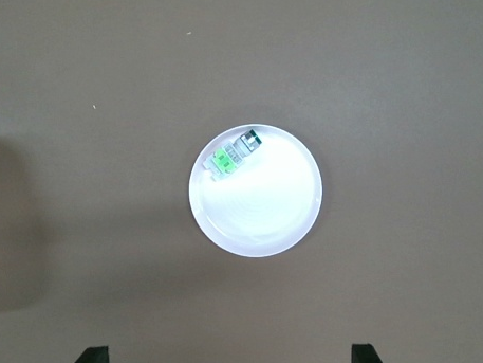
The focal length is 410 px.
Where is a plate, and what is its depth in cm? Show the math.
Pixel: (257, 212)
Endpoints: (189, 190), (321, 190)
Size in the image = 321 − 189 = 132 px
Physical size ≈ 18.4 cm
Depth = focal length × physical size / size in the image = 410 × 18.4 / 132 = 57.2 cm
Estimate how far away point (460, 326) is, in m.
0.60
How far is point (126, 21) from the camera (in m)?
0.56
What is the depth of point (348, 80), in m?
0.56
